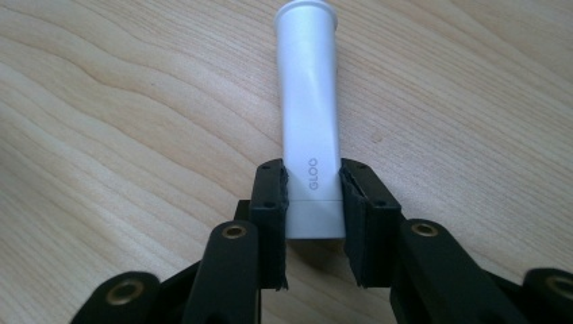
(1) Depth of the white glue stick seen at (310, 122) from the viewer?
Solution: 8.3 centimetres.
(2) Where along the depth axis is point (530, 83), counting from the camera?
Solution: 12.8 centimetres.
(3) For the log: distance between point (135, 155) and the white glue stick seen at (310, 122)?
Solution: 7.8 centimetres.
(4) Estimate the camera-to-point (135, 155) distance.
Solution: 12.0 centimetres.
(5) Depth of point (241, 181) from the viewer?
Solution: 11.6 centimetres.
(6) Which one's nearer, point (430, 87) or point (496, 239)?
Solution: Point (496, 239).
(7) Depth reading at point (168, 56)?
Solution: 13.5 centimetres.
